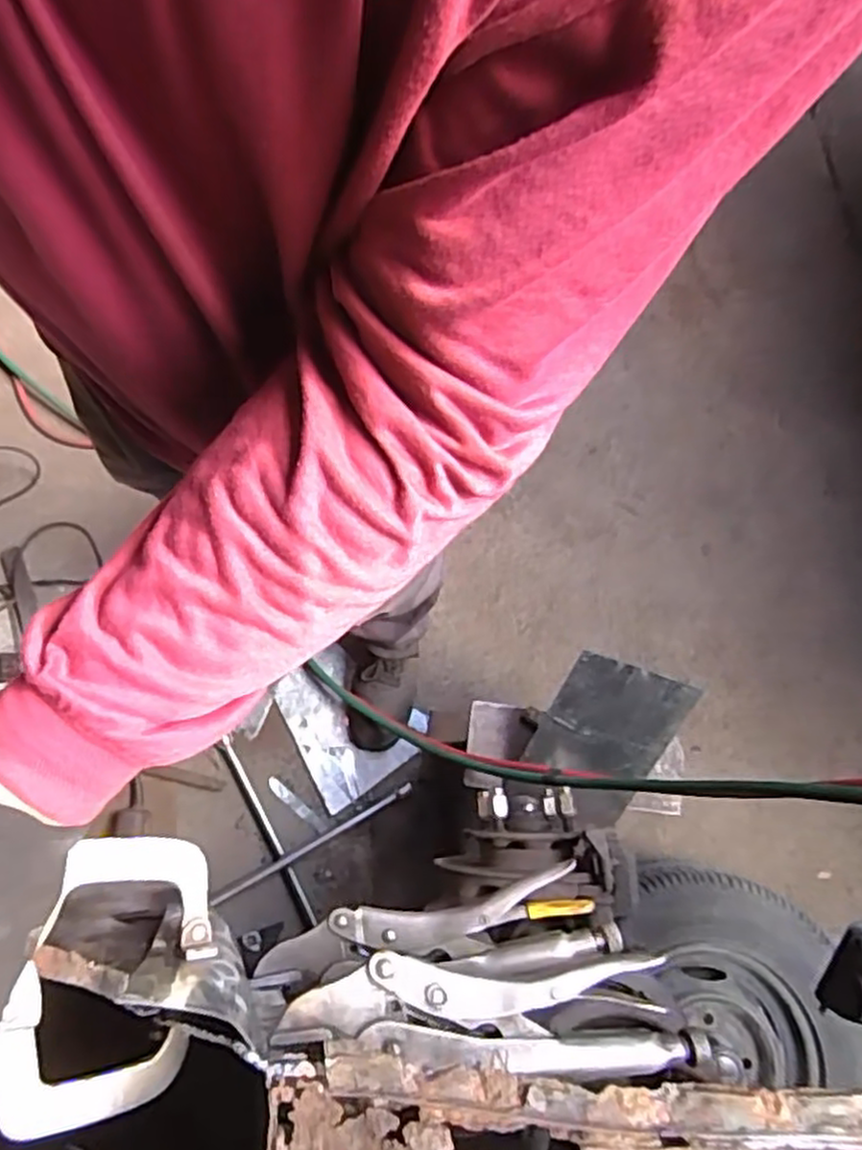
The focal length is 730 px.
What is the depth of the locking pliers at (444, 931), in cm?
43.4
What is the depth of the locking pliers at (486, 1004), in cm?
35.9
